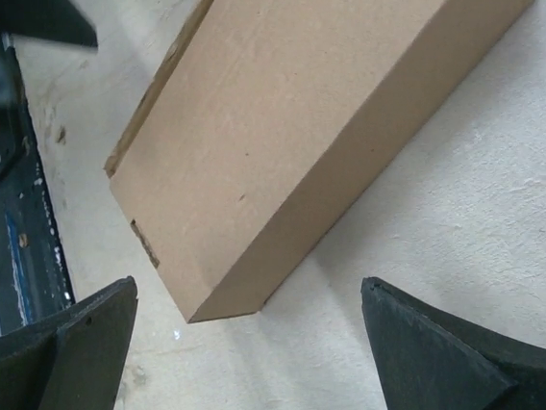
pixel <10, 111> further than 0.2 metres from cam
Yes.
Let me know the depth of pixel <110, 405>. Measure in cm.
11.8 centimetres.
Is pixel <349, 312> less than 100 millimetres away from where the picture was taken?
No.
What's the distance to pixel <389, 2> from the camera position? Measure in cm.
13.6 centimetres.
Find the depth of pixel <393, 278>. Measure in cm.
18.0 centimetres.
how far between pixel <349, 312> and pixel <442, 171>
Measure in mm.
73 millimetres.
